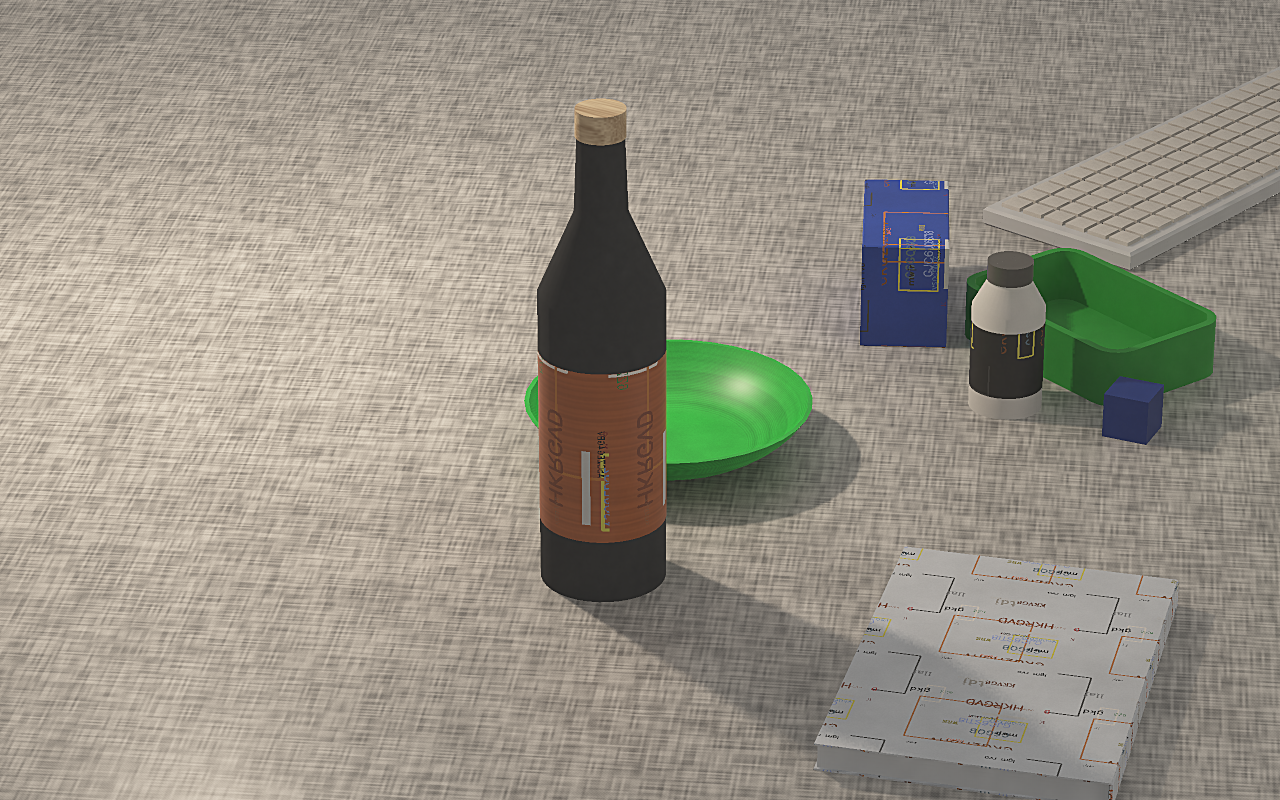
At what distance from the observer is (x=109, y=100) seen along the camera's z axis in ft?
10.374

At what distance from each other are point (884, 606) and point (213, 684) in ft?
1.292

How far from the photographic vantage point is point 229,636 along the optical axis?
93.69 inches

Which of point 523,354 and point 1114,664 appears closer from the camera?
point 1114,664

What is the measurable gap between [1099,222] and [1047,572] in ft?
1.780

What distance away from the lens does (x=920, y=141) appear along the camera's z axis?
3082 mm

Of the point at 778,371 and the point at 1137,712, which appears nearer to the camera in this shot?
the point at 1137,712

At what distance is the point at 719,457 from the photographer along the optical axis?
2515 millimetres

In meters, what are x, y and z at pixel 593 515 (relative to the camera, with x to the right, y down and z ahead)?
(-0.027, 0.068, 2.392)

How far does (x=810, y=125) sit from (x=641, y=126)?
0.426ft

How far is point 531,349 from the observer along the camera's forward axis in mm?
2742

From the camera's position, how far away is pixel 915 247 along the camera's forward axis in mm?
2713

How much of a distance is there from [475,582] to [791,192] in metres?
0.646

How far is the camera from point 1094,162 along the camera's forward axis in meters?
2.998

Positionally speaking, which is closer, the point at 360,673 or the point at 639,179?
the point at 360,673

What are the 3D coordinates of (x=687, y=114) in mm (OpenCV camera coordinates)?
(37, -221, 3133)

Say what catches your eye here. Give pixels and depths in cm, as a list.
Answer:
- cube (1132, 410): 260.2 cm
- tray (1112, 326): 276.7 cm

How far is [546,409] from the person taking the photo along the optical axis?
2.383 meters
